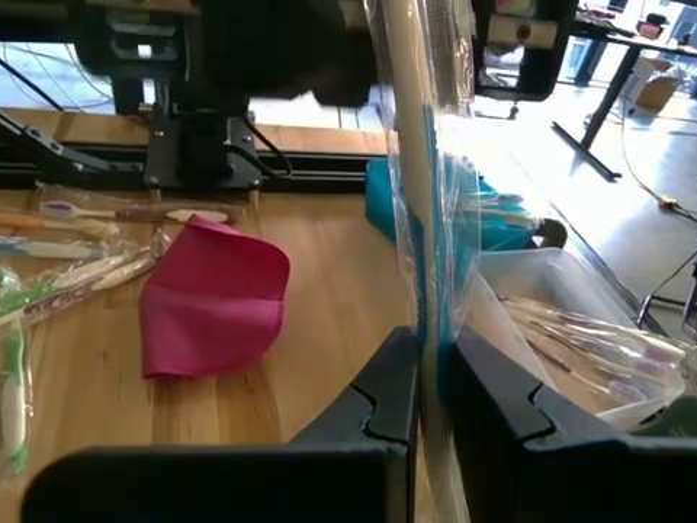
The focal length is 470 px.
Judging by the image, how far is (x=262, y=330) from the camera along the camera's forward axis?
0.390 metres

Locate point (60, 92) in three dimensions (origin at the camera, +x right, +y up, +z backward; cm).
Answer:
(-40.1, 23.6, -69.0)

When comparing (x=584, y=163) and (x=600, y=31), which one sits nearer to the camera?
(x=600, y=31)

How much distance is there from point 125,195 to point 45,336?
0.193m

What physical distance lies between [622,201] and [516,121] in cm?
102.9

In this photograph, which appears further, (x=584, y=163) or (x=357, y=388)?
(x=584, y=163)

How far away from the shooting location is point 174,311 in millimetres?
399

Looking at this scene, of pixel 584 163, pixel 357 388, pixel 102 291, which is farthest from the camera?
pixel 584 163

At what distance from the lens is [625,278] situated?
6.720 ft

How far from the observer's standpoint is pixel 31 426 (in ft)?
1.095

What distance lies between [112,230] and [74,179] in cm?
8.6

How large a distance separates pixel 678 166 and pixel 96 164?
3.797m

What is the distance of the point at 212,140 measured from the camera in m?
0.538

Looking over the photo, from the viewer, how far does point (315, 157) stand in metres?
0.636

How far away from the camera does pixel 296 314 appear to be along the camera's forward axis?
446 mm

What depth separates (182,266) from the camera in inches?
17.26

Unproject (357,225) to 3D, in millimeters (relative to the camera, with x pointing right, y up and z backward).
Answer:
(13, 43, -569)
